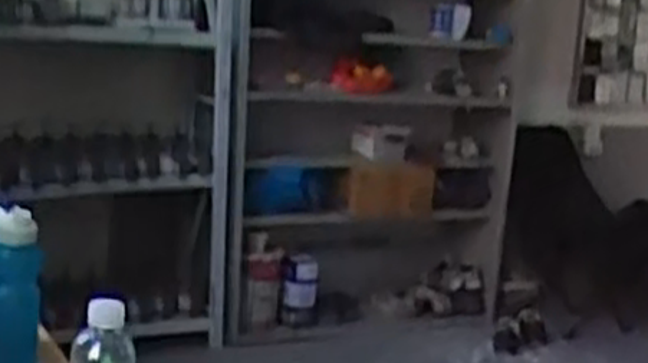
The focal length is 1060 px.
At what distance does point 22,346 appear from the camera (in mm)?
1340

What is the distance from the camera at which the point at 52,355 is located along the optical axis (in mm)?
1398

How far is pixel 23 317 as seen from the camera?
1.321 m

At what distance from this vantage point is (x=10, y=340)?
1.329 metres
